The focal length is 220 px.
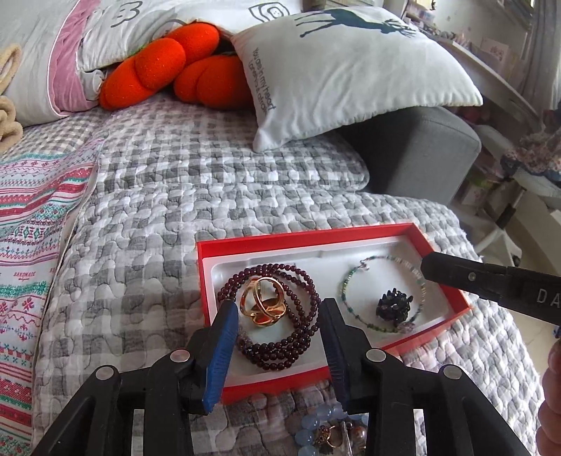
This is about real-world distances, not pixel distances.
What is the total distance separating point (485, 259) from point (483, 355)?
2.938 ft

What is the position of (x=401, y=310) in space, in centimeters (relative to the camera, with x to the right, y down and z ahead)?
(8.1, 5.0, 15.6)

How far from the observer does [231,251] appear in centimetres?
16.7

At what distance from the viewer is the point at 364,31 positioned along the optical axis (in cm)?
31.6

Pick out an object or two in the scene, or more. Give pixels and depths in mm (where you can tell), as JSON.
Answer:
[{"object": "thin beaded bracelet", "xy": [345, 291]}, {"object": "red box", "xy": [403, 230], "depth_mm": 206}, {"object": "grey checked quilt", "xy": [147, 225], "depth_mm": 229}, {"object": "coiled dark red bead strand", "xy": [277, 333]}]

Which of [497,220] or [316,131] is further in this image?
[497,220]

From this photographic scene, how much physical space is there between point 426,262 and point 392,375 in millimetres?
105

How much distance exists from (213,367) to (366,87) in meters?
0.382

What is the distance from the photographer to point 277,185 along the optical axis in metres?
0.320

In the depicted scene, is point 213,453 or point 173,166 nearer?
point 213,453

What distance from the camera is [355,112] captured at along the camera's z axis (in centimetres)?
34.1

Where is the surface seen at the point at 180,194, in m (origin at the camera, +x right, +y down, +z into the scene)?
(-0.113, -0.047, 0.273)

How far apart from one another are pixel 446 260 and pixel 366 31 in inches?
16.05

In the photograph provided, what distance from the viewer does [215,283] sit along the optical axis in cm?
15.4

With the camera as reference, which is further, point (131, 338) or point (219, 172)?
point (219, 172)

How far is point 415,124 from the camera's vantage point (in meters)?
0.314

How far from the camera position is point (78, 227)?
0.726ft

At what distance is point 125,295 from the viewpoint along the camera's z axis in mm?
174
